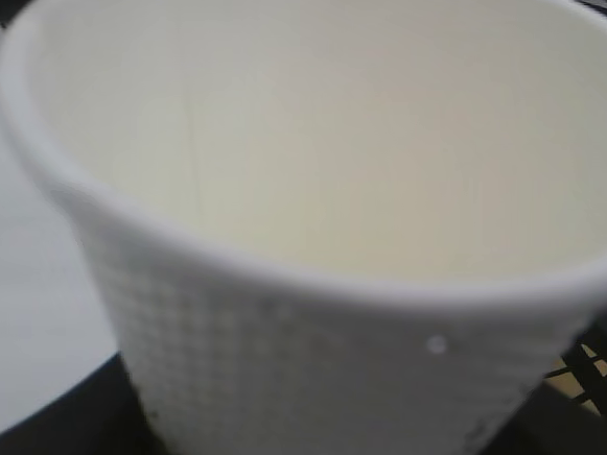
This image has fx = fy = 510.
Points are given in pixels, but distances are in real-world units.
pixel (4, 382) to pixel (36, 240) straight line: 142 mm
pixel (36, 240) depth beyond pixel (4, 382): 106 mm
spatial distance pixel (1, 378) to pixel (4, 300): 71 mm
depth of pixel (572, 382): 386 mm
nearest to cam (pixel (16, 367)|pixel (20, 235)): pixel (16, 367)
pixel (4, 300)-pixel (1, 378) closer to camera: pixel (1, 378)
